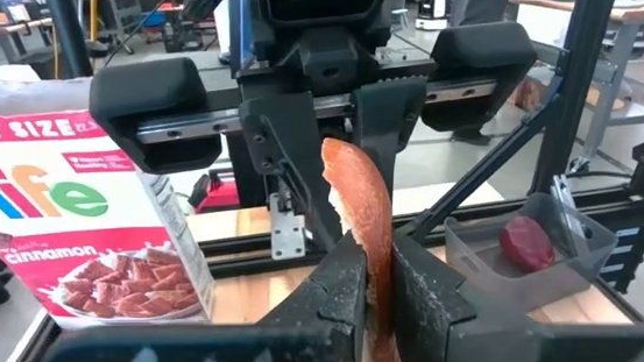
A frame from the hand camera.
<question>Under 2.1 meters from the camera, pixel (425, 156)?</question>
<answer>no</answer>
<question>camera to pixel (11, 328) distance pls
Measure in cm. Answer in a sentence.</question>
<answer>Along the camera's viewing axis, pixel (11, 328) is 161.6 centimeters out.</answer>
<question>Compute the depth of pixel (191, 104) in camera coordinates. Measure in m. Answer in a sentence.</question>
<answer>Along the camera's viewing axis, pixel (191, 104) is 0.169 meters out.</answer>
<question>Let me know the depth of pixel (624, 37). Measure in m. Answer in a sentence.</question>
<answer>In camera coordinates, pixel (624, 37) has a depth of 1.980 meters.</answer>
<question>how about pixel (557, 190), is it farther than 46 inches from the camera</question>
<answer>no</answer>
